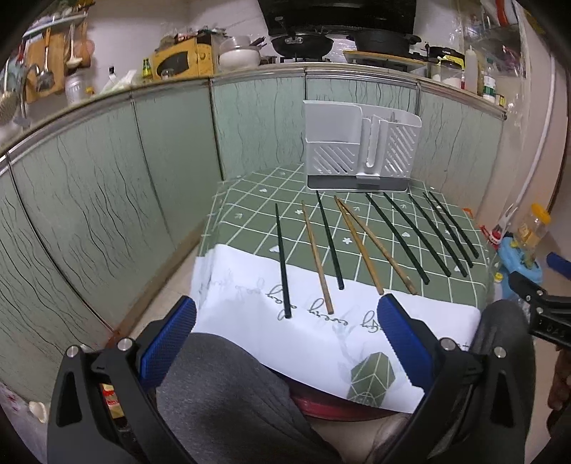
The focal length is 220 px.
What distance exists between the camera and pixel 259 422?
0.471 ft

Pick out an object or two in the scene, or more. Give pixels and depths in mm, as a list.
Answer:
- green checked tablecloth (385,228): 350 mm
- white slotted utensil holder (360,146): 389 mm

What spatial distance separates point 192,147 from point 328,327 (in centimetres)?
91.7

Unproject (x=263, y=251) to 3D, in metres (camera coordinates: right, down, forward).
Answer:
(-0.033, 0.020, 0.319)

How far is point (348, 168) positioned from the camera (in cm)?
41.8

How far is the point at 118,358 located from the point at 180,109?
93.4 centimetres

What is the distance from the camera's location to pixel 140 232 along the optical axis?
0.661 meters

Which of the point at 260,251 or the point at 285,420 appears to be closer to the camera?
the point at 285,420

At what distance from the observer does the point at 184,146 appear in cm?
79.1

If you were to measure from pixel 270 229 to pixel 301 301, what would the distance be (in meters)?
0.148

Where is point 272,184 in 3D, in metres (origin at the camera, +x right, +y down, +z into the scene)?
(-0.031, -0.121, 0.485)

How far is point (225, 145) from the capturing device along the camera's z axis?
99.4 cm

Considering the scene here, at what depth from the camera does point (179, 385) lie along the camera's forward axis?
0.463 feet

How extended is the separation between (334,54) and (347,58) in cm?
30.8

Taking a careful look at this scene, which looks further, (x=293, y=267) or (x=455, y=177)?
(x=455, y=177)

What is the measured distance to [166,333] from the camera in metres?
0.075

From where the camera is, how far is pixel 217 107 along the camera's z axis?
874mm

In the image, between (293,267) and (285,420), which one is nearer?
(285,420)
